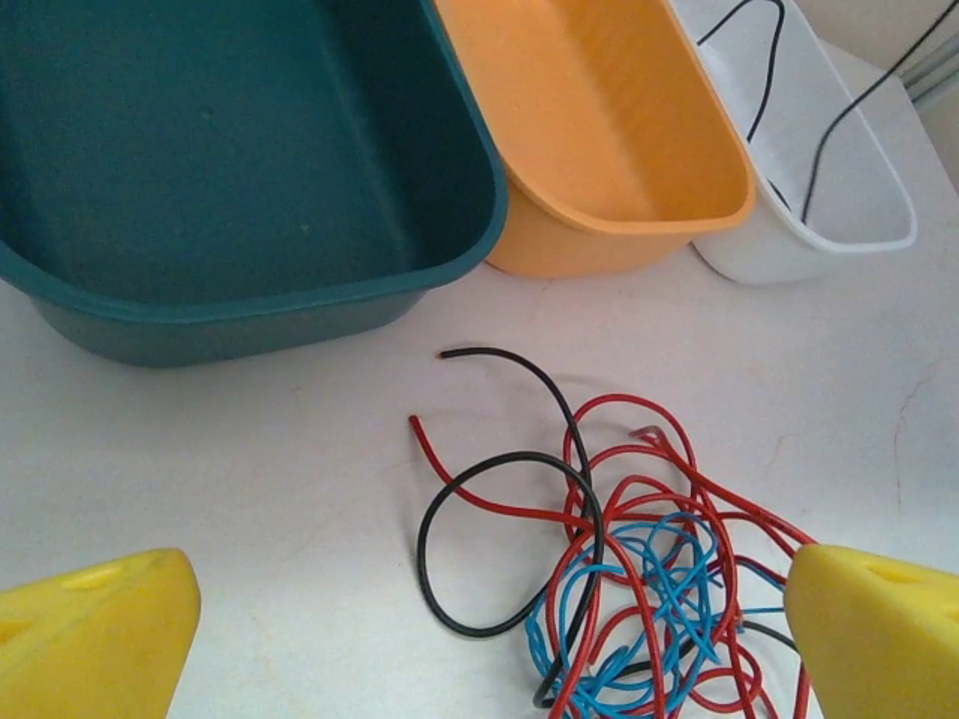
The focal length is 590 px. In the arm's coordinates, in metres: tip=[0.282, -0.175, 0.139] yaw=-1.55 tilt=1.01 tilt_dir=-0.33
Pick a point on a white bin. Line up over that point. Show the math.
White bin: pixel (860, 213)
Spot straight below the gripper: (310, 621)
Error right in the picture: about 0.335 m
Error up in the picture: about 0.261 m
Picture right, in the arm's axes = (cos(yaw), sin(yaw)) = (cos(-1.55), sin(-1.55)) = (0.021, -1.000)
Picture up, in the arm's axes = (-sin(yaw), cos(yaw)) = (1.000, 0.021)
Move = error right * picture right + error up * picture up = 0.335 * (0.021, -1.000) + 0.261 * (1.000, 0.021) = (0.268, -0.330) m
Goal = tip + move = (0.282, -0.175) + (0.268, -0.330) = (0.550, -0.505) m
Length of the move = sqrt(0.268^2 + (-0.330)^2) = 0.425 m
Lined up before the move (within 0.02 m)? 0.425 >= 0.02, so no
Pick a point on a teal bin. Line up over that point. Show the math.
Teal bin: pixel (237, 179)
Spot straight below the gripper: (310, 621)
Error right in the picture: about -0.052 m
Error up in the picture: about 0.164 m
Picture right, in the arm's axes = (cos(yaw), sin(yaw)) = (cos(-1.55), sin(-1.55)) = (0.021, -1.000)
Picture up, in the arm's axes = (-sin(yaw), cos(yaw)) = (1.000, 0.021)
Move = error right * picture right + error up * picture up = -0.052 * (0.021, -1.000) + 0.164 * (1.000, 0.021) = (0.163, 0.055) m
Goal = tip + move = (0.282, -0.175) + (0.163, 0.055) = (0.445, -0.120) m
Length of the move = sqrt(0.163^2 + 0.055^2) = 0.172 m
Lined up before the move (within 0.02 m)? 0.172 >= 0.02, so no
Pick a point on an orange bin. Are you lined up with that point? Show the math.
Orange bin: pixel (624, 156)
Spot straight below the gripper: (310, 621)
Error right in the picture: about 0.153 m
Error up in the picture: about 0.262 m
Picture right, in the arm's axes = (cos(yaw), sin(yaw)) = (cos(-1.55), sin(-1.55)) = (0.021, -1.000)
Picture up, in the arm's axes = (-sin(yaw), cos(yaw)) = (1.000, 0.021)
Move = error right * picture right + error up * picture up = 0.153 * (0.021, -1.000) + 0.262 * (1.000, 0.021) = (0.265, -0.147) m
Goal = tip + move = (0.282, -0.175) + (0.265, -0.147) = (0.547, -0.322) m
Length of the move = sqrt(0.265^2 + (-0.147)^2) = 0.303 m
Lined up (within 0.02 m)? 0.303 >= 0.02, so no
